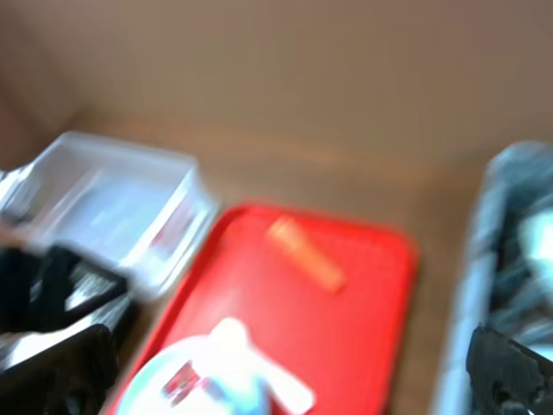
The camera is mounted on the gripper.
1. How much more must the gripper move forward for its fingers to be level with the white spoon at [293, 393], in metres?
The white spoon at [293, 393]: 0.224 m.
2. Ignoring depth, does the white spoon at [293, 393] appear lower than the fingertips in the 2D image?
Yes.
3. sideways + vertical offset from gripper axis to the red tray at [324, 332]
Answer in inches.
It's 1.5 in right and 10.3 in down in the gripper's frame.
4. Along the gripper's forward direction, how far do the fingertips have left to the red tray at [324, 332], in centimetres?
28.5 cm along the approach axis.
